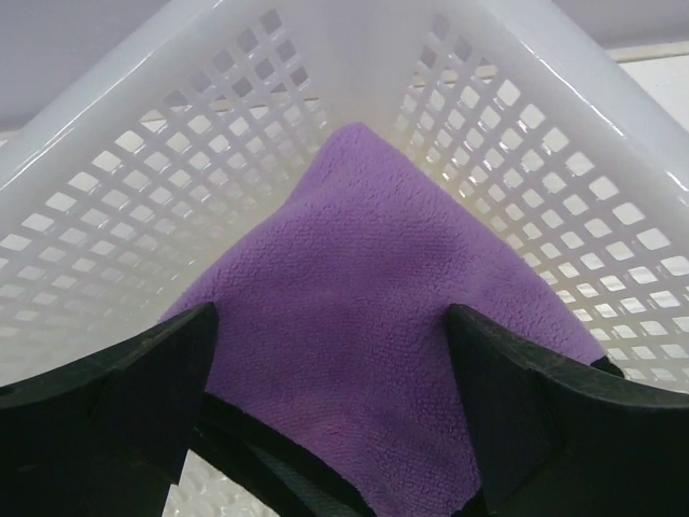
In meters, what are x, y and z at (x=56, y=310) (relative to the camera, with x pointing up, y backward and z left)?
(-0.019, -0.172, 0.120)

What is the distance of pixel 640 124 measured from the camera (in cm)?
11.0

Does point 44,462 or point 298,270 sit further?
point 298,270

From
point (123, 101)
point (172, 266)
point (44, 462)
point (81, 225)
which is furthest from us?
point (172, 266)

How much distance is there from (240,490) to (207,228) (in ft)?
0.426

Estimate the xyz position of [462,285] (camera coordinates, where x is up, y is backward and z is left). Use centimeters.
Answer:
(-0.7, -13.6, -3.7)

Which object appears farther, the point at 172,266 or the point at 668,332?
the point at 172,266

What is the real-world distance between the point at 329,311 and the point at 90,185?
0.310ft

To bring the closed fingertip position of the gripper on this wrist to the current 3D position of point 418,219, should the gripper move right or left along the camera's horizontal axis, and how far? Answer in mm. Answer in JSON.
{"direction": "right", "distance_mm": 29}

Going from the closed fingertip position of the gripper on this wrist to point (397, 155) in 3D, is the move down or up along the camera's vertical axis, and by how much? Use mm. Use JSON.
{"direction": "up", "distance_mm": 53}

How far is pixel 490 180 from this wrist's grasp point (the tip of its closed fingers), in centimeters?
8.1

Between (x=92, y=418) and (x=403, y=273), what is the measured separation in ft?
0.303

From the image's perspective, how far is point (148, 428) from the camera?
0.097 meters

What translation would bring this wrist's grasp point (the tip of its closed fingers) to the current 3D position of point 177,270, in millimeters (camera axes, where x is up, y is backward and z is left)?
(13, -53, 76)

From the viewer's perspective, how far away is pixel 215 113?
5.95 inches

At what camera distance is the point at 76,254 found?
0.158m

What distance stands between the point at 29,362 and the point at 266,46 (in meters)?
0.167

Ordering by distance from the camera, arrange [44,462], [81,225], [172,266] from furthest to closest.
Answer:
[172,266]
[81,225]
[44,462]

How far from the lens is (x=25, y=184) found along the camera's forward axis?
124mm

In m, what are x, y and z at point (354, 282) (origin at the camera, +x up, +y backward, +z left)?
(-0.006, -0.138, -0.002)

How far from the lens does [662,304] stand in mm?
138

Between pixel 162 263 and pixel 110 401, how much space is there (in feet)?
0.395

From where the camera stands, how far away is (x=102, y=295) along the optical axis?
7.20 inches

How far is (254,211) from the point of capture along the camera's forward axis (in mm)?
209

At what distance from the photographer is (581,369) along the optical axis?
0.085 metres

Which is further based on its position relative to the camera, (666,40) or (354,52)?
(666,40)

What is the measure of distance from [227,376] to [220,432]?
0.020 meters
